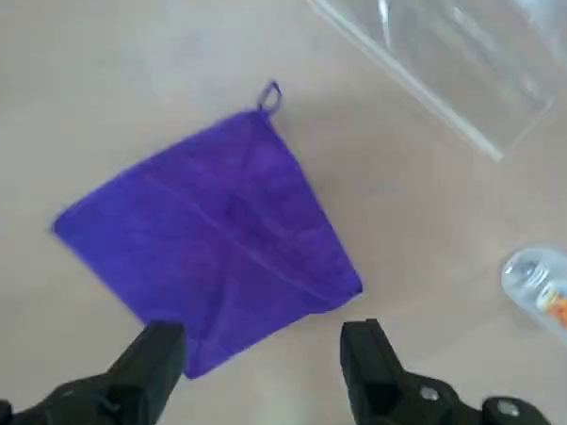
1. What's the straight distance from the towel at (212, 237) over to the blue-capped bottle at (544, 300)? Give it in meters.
I get 0.410m.
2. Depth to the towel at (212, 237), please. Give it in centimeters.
It's about 44.3cm away.
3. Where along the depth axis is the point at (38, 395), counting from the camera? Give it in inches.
Roughly 19.5in from the viewpoint.
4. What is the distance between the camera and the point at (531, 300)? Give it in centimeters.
Around 45.2cm.
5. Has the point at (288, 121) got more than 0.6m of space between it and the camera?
no
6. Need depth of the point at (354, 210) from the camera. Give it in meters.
0.451m from the camera.
